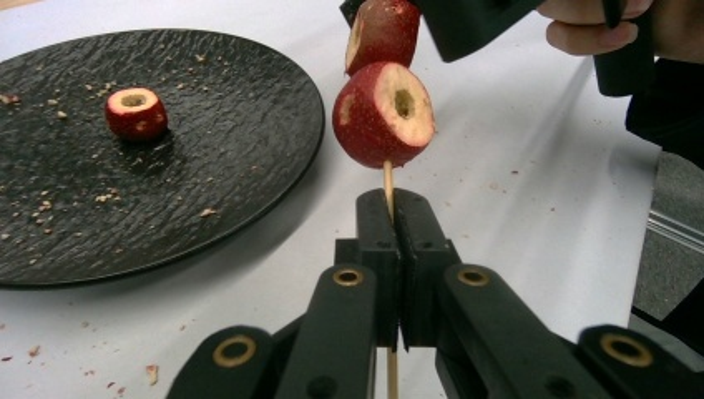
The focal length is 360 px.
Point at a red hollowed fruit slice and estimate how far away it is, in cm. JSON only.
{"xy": [382, 110], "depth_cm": 8.3}
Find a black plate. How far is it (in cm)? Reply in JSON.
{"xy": [107, 200], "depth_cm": 17.2}
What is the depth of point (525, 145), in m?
0.241
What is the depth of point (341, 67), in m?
0.292
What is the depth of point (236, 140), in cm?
20.7
